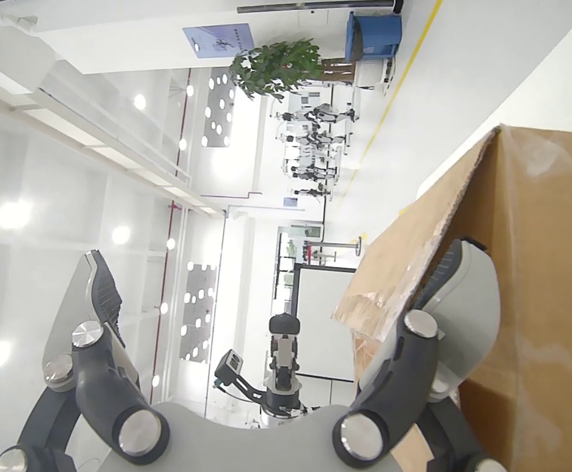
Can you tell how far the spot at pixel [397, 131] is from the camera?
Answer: 3.20 m
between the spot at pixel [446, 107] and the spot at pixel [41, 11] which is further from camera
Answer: the spot at pixel [41, 11]
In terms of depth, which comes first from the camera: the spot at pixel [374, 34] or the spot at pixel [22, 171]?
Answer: the spot at pixel [374, 34]
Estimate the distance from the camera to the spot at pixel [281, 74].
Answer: 3.39 m
